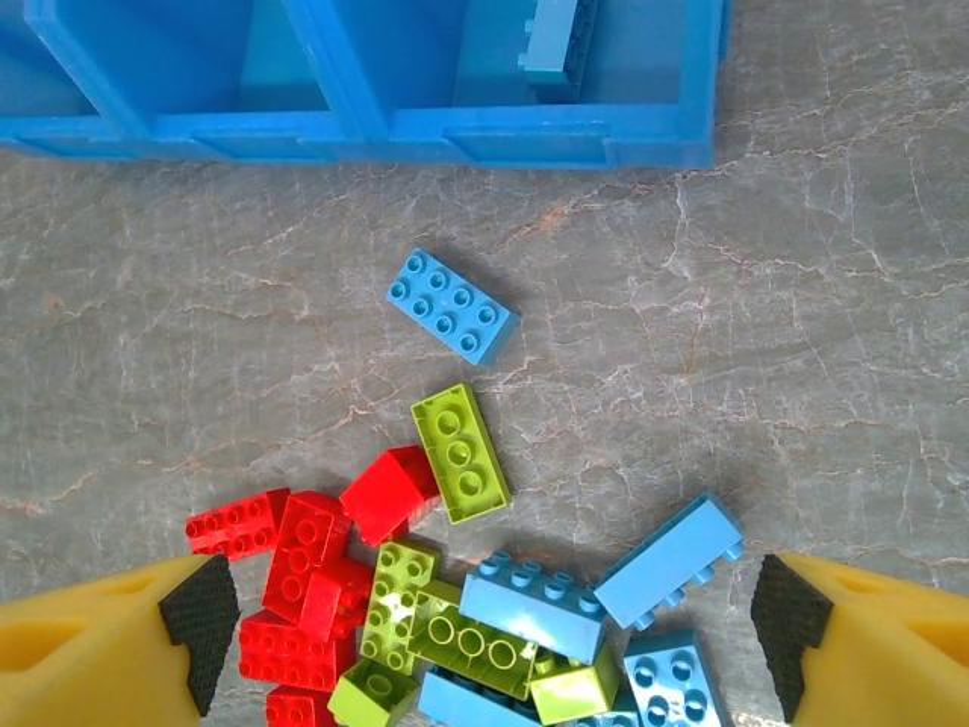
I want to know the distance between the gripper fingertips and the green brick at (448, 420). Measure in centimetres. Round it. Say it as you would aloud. twenty-one centimetres
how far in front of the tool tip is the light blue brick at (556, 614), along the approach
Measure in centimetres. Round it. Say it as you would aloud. eleven centimetres
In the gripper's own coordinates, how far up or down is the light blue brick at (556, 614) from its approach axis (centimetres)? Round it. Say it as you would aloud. down by fourteen centimetres
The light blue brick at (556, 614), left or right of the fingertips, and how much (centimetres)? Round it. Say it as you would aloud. right by three centimetres
